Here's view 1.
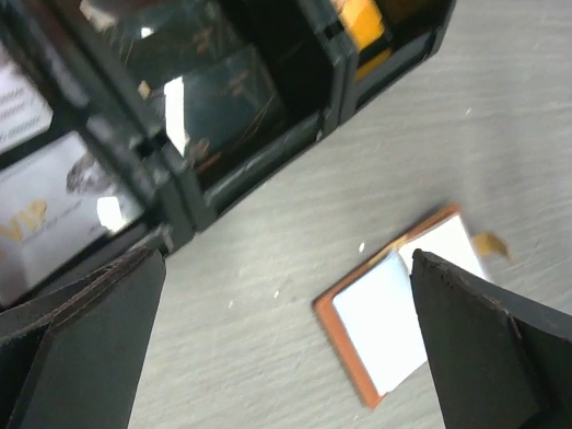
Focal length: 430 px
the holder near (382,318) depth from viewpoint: 34 cm
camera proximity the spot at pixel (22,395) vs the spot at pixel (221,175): the spot at pixel (22,395)
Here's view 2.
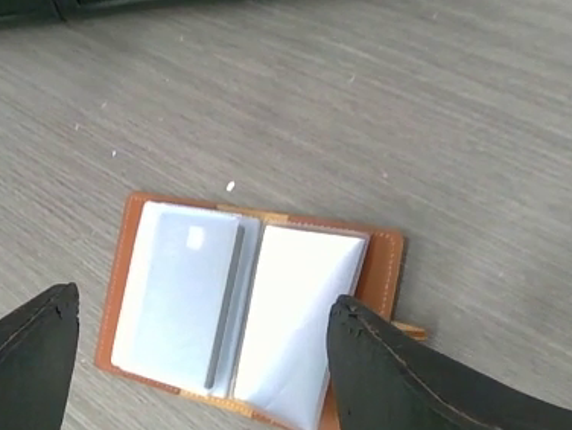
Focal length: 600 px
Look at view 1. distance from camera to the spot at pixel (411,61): 32 cm
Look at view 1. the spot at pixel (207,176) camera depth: 27 cm
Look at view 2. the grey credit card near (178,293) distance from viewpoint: 31 cm
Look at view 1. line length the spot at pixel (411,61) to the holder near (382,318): 20 cm
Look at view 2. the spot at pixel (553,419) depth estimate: 7 cm
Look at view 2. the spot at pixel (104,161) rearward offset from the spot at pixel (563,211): 8 cm
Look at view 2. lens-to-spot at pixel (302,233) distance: 29 cm
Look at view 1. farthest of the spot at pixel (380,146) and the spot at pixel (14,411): the spot at pixel (380,146)
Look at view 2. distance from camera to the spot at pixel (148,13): 36 cm
